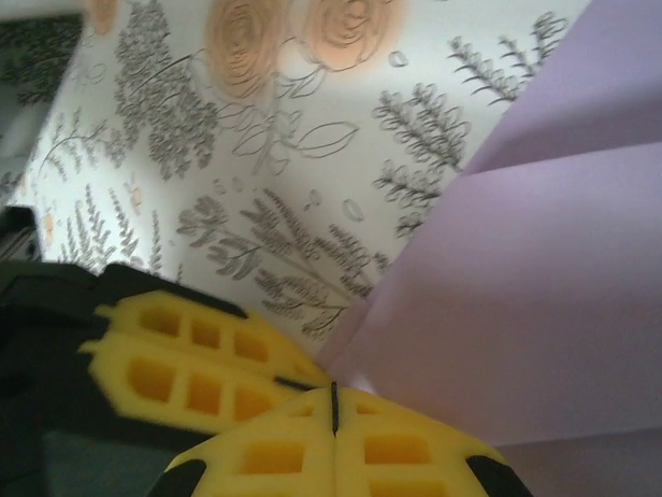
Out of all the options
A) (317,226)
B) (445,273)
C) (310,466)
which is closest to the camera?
(310,466)

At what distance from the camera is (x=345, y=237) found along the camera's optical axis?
110 millimetres

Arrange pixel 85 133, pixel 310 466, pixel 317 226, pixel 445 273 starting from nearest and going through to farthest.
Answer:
pixel 310 466 < pixel 445 273 < pixel 317 226 < pixel 85 133

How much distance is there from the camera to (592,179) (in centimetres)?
7.0

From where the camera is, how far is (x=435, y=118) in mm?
91

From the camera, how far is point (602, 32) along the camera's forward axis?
7.0 cm

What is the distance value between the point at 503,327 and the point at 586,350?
1.4cm

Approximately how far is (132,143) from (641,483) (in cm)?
19.8

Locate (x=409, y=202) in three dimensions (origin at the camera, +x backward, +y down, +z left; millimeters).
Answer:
(-97, -11, -18)

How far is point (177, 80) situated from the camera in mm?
155

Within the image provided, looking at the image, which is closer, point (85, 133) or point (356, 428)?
point (356, 428)

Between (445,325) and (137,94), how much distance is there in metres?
0.160

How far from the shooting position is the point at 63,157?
239mm

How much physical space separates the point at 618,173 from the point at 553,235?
1.4 centimetres

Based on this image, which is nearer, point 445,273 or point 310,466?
point 310,466

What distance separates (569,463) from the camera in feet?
0.239

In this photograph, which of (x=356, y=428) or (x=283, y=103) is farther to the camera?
(x=283, y=103)

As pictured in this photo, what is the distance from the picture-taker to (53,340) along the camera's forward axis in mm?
85

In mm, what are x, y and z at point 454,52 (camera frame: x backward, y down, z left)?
(-87, -41, -26)

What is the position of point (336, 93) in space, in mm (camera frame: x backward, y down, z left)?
(-108, -40, -2)

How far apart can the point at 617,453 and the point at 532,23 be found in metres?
0.077

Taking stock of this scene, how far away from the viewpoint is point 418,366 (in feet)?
0.307

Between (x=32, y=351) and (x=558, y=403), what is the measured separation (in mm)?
99
